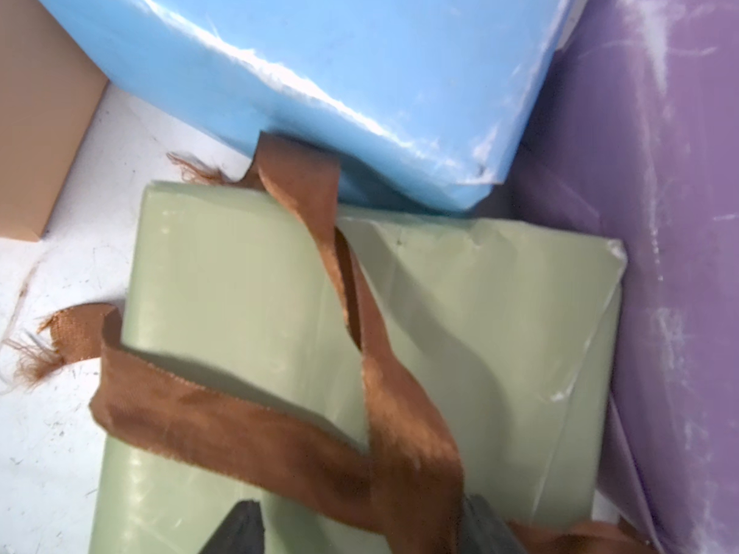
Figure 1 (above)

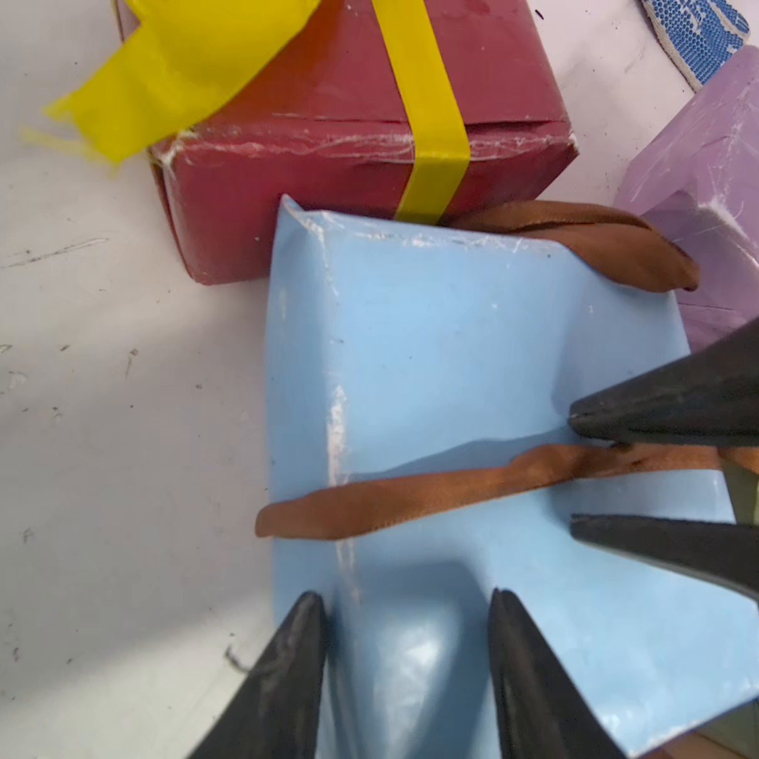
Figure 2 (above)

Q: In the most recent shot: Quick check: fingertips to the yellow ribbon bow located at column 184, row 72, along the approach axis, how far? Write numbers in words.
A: two inches
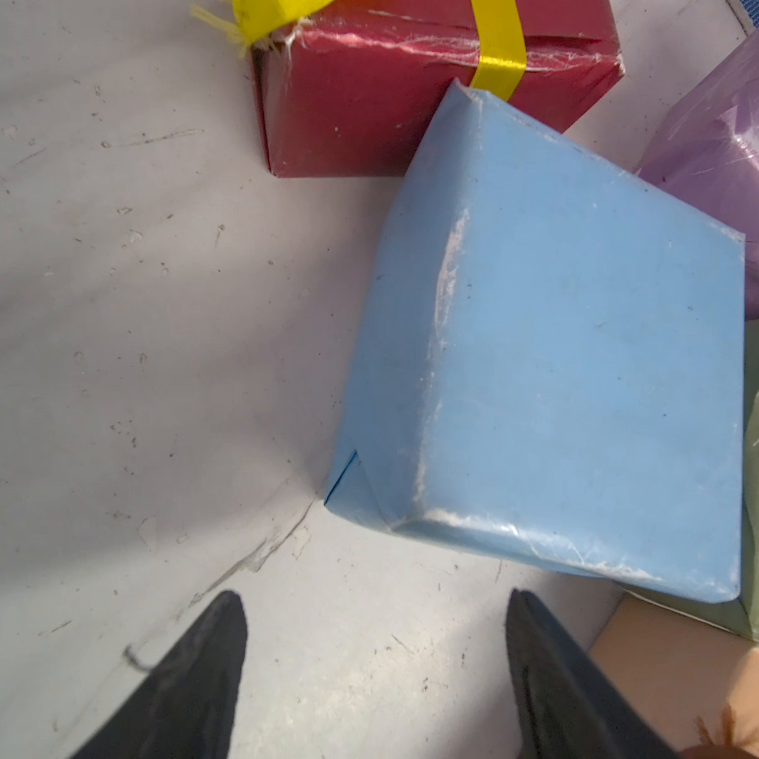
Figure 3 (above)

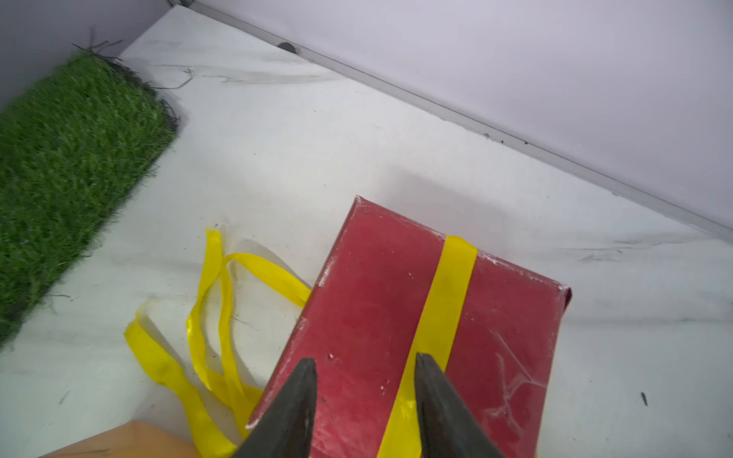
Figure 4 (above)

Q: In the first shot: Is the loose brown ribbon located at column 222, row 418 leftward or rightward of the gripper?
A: left
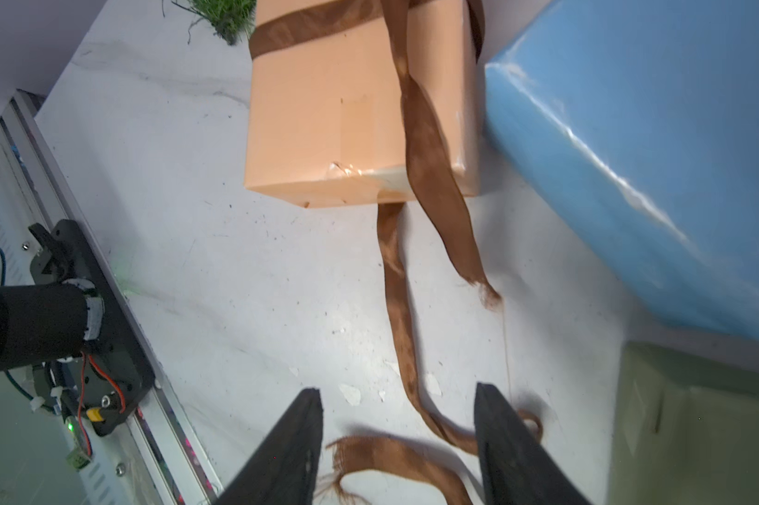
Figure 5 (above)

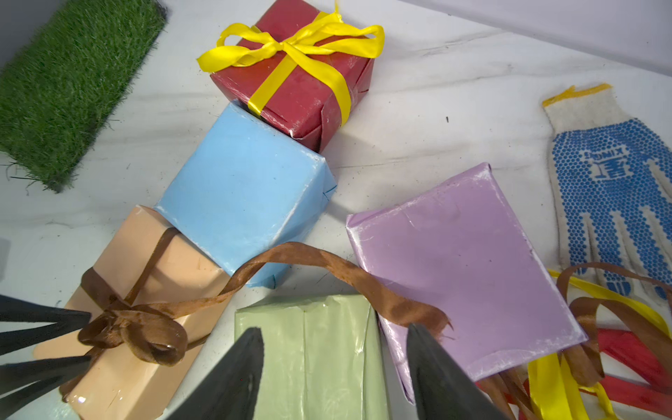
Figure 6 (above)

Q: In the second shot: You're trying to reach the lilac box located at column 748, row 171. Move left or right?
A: right
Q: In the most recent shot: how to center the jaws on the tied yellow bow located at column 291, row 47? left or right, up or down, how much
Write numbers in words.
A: left two inches and up five inches
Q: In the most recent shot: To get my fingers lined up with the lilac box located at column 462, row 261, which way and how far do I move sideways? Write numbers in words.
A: right four inches
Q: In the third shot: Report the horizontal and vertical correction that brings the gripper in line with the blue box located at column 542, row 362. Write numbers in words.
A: right two inches and up one inch
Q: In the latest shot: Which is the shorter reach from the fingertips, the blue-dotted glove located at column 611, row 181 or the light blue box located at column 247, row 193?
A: the light blue box
